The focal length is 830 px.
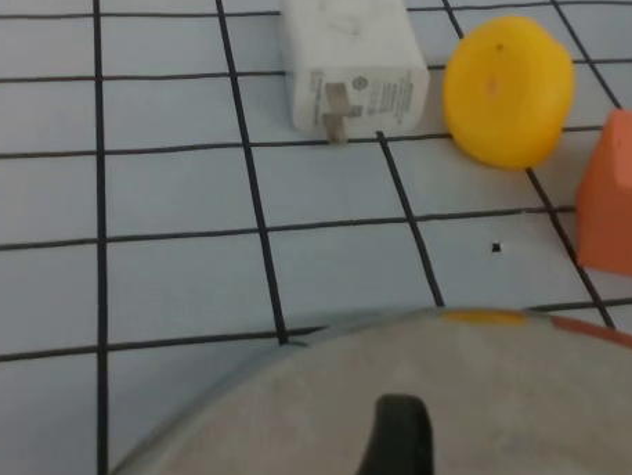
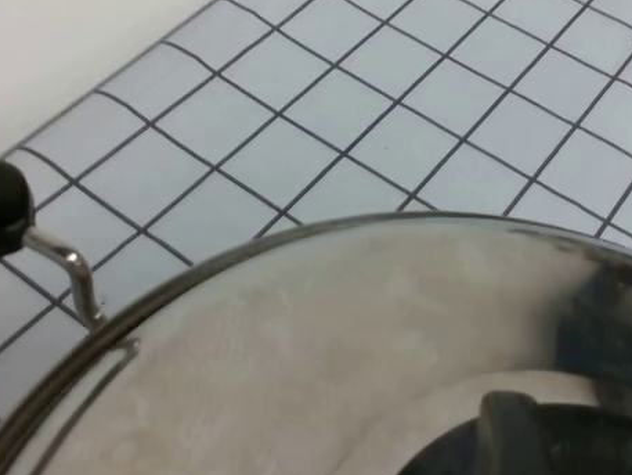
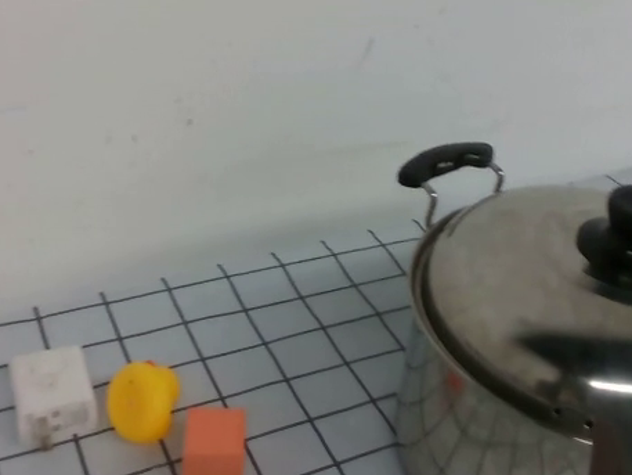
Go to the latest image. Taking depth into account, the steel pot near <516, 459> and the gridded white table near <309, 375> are 20.2 cm apart.
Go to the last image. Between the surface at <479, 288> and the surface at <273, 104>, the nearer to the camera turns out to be the surface at <479, 288>.
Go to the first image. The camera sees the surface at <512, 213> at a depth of 27.4 cm.
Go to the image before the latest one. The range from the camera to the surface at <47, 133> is 39.6 cm.
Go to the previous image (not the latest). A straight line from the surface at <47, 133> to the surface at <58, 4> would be 5.9 cm long.
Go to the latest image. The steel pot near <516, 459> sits 42.8 cm from the camera.
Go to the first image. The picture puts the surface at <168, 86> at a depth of 30.5 cm.
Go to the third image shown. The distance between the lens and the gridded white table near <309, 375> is 59.8 cm.
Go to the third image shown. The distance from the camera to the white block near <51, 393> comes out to 52.1 cm.
